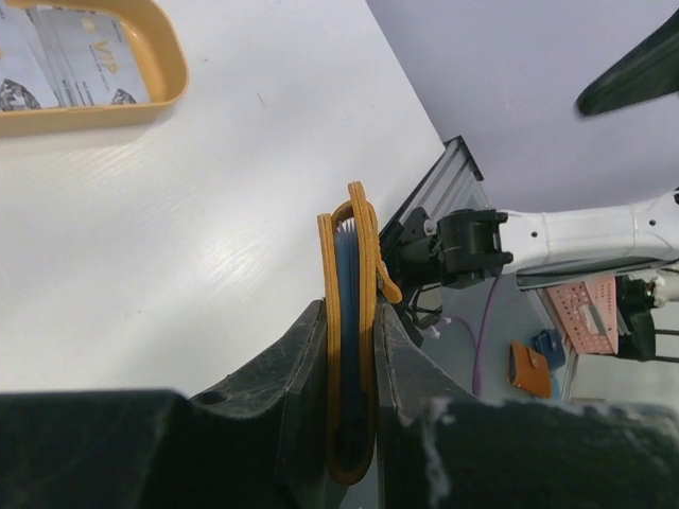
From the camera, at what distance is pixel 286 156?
51.5cm

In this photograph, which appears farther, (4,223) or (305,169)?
(305,169)

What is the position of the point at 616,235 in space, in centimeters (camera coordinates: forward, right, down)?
(46.0, 29.1, -2.0)

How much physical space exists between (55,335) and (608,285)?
1.12 metres

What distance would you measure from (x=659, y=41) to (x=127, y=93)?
1.237 feet

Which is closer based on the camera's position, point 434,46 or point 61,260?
point 61,260

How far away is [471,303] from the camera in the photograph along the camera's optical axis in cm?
72.3

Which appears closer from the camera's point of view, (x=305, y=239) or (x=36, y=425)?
(x=36, y=425)

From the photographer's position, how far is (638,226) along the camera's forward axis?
455 mm

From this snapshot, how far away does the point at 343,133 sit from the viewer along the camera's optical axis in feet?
1.94

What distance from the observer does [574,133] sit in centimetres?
69.2

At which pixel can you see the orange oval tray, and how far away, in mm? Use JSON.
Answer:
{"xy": [166, 85], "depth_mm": 416}

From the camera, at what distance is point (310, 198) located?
0.53m

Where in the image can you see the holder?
(327, 265)

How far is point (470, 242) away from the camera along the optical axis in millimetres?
491

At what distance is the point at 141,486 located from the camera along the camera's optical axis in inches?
1.29

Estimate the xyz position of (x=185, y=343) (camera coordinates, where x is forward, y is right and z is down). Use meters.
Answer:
(0.395, -0.129, 0.074)

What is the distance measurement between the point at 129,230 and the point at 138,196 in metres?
0.03

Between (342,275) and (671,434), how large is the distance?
98 mm
